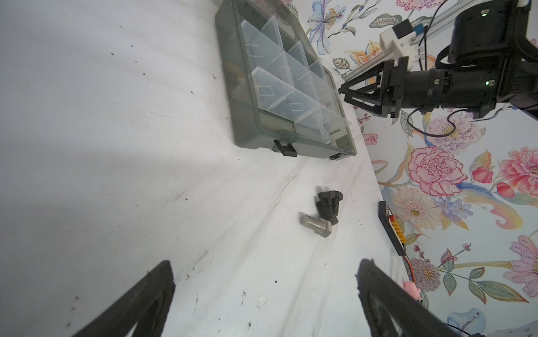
The approach depth from the fingertips to the bolt near (322, 227) is about fifteen centimetres.
In the left-right direction, the bolt near (322, 227) is displaced from the claw by eight centimetres right.
